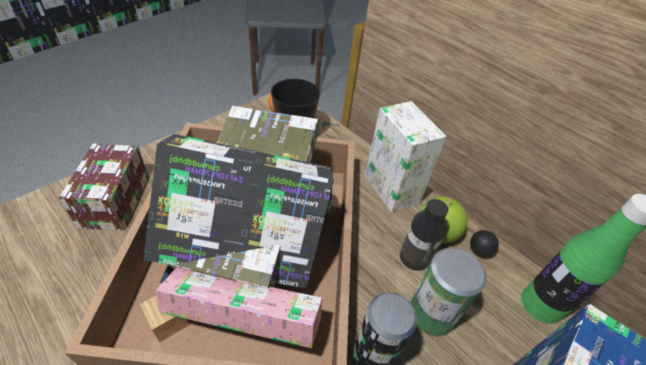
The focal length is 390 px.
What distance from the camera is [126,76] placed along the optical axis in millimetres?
2415

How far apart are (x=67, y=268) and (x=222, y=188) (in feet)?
0.944

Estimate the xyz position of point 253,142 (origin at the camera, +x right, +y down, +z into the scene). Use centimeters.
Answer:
(-10.2, -5.8, 56.9)

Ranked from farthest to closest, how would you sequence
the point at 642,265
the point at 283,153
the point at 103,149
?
the point at 642,265, the point at 103,149, the point at 283,153

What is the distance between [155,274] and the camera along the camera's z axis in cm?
56.1

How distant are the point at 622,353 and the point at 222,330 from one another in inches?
17.04

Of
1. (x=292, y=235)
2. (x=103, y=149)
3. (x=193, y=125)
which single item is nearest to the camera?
(x=292, y=235)

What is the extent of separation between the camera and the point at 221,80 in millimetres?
2462

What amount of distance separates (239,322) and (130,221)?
289 millimetres

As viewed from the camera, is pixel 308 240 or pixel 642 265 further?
pixel 642 265

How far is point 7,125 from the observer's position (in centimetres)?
202.4

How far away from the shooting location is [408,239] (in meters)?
0.575

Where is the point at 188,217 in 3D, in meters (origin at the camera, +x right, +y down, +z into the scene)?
(-0.165, 0.043, 0.478)

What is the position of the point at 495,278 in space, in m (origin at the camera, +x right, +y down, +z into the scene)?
(0.268, 0.150, 0.604)

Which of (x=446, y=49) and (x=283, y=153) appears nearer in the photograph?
(x=283, y=153)

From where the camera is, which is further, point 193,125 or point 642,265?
point 642,265

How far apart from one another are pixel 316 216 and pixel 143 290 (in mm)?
271

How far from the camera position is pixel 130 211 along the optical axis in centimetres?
62.7

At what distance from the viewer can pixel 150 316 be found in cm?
47.8

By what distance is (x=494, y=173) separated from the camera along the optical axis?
92.1 centimetres

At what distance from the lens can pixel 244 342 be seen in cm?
50.5

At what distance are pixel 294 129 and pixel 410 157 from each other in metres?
0.178

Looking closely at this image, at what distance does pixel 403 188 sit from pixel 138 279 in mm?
421
